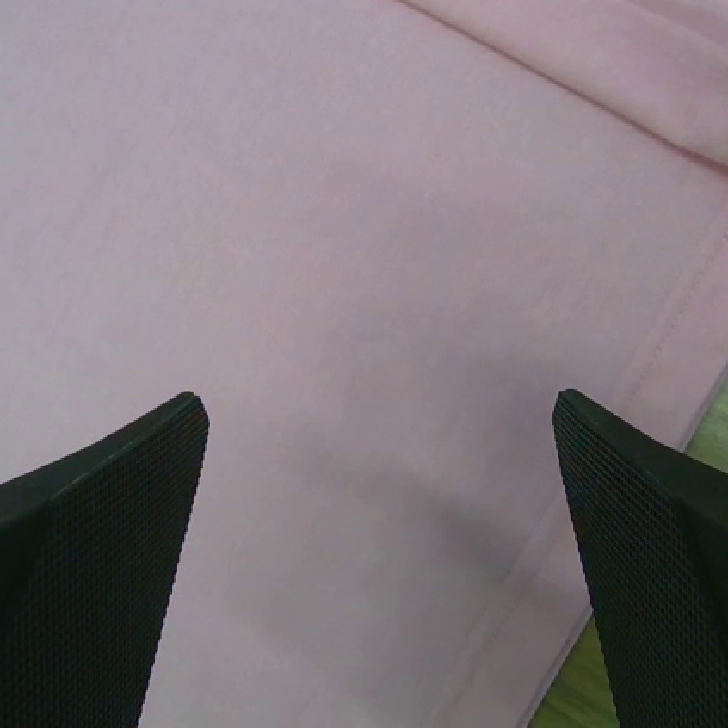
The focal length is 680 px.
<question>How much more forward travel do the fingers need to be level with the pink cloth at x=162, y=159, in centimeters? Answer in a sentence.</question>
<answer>Counting only the direction the gripper points, the pink cloth at x=162, y=159 is ahead of the jaw tips by 13.0 cm.</answer>
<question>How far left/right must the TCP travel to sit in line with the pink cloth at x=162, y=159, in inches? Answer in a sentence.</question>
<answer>Measured left/right from the fingertips, the pink cloth at x=162, y=159 sits 3.3 in to the left.</answer>
